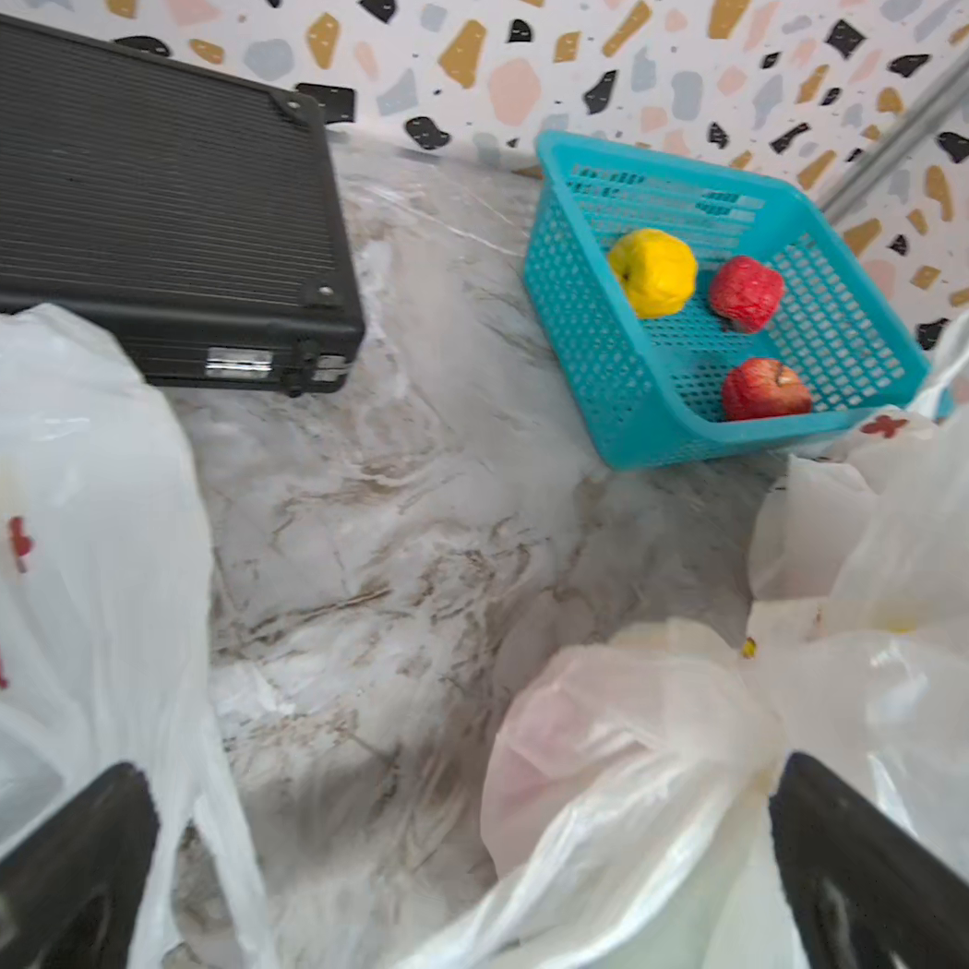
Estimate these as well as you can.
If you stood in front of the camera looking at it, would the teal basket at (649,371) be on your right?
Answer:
No.
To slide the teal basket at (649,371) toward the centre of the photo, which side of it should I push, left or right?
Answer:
Right.
